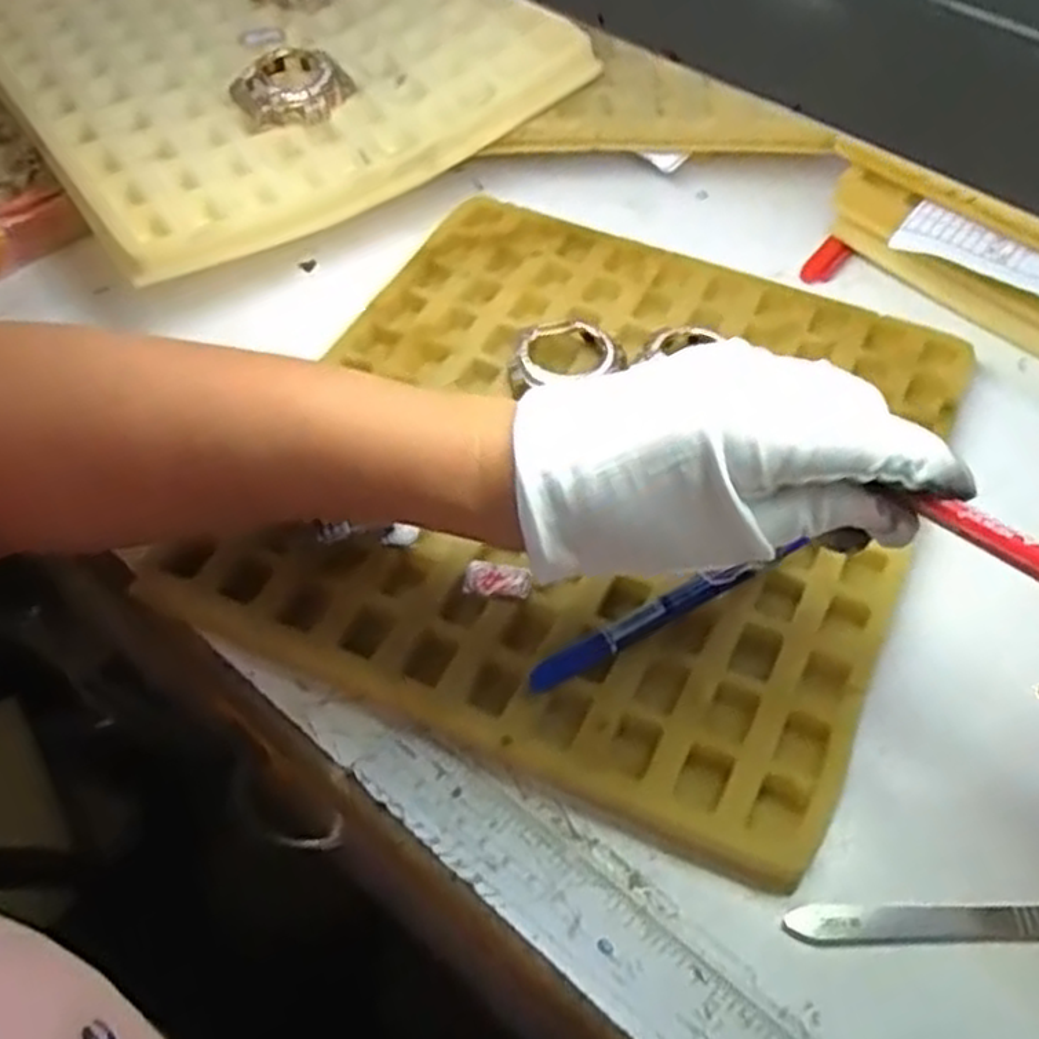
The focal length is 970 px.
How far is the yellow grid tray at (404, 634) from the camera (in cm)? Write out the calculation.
Edge pixels: (150, 558), (810, 866)
Real size: about 30.1 cm
Apparent size = sqrt((810 - 150)^2 + (866 - 558)^2) = 728 px
Depth = focal length * real size / apparent size = 970 * 30.1 / 728 = 40.1 cm
